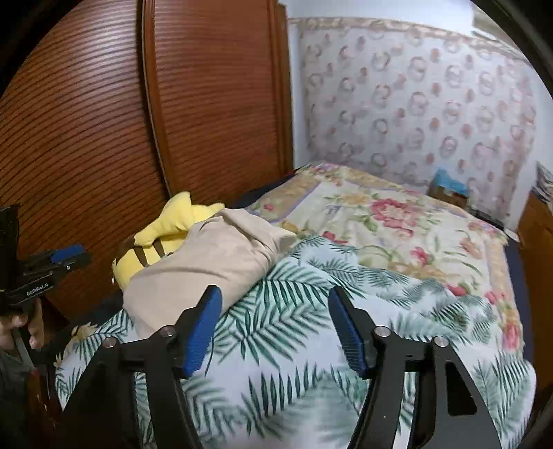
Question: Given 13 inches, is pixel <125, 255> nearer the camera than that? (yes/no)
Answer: No.

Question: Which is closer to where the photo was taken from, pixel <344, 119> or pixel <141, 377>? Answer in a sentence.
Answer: Pixel <141, 377> is closest.

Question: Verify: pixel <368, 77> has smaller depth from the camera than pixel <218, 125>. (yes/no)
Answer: No.

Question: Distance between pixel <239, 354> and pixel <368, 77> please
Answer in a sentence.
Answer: That's roughly 75.2 inches.

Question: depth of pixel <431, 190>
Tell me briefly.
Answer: About 49.9 inches from the camera.

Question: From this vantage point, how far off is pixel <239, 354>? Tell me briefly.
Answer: Around 9.4 inches.

